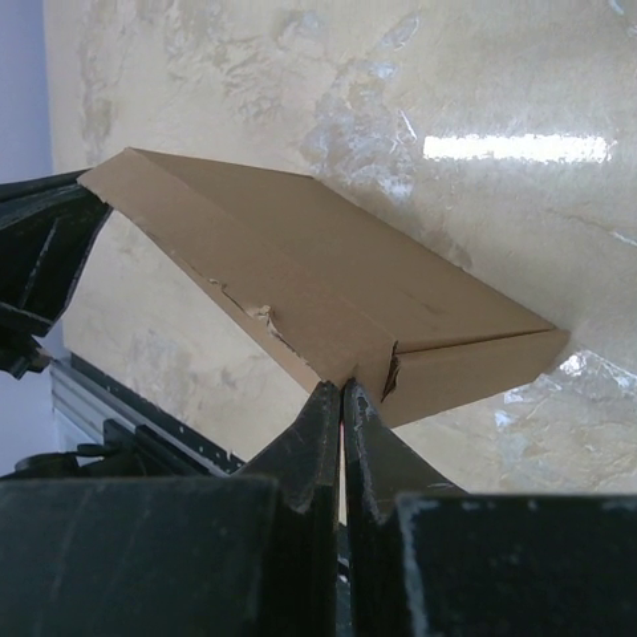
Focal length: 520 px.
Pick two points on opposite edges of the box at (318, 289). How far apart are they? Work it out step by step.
Actual size ≈ 21.6 cm
Opposite edges: (106, 162), (494, 395)
Size in the image = sqrt((494 - 106)^2 + (395 - 162)^2) = 453 px
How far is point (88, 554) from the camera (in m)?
0.03
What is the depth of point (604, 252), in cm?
23.8
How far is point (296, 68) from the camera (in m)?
0.35
